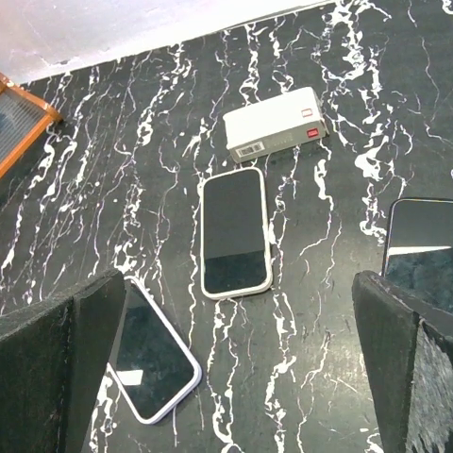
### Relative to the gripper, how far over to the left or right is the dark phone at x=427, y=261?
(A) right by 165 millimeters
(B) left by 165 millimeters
(A)

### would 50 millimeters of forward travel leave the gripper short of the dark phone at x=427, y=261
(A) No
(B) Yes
(B)

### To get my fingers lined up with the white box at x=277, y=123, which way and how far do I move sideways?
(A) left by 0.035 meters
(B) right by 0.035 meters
(B)

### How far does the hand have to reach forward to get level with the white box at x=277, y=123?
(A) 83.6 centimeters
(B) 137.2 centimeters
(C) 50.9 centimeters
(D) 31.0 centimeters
(D)

